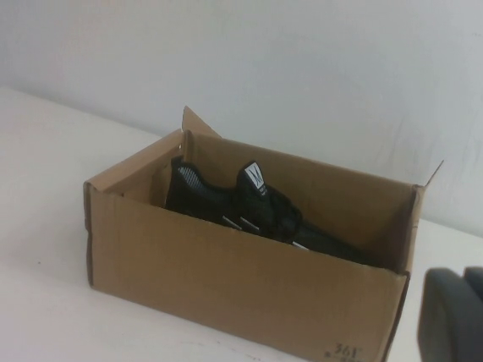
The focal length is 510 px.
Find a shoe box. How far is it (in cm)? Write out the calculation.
Pixel: (238, 288)
Opposite edges: (83, 193), (409, 278)
Span in pixels = sqrt((409 - 83)**2 + (278 - 193)**2) = 337 px
Physical span ~ 31.5 cm
Distance = focal length * physical span / span in pixels = 510 * 31.5 / 337 = 47.7 cm
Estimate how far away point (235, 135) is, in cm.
92.5
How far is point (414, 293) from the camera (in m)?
0.627
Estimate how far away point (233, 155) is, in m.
0.675
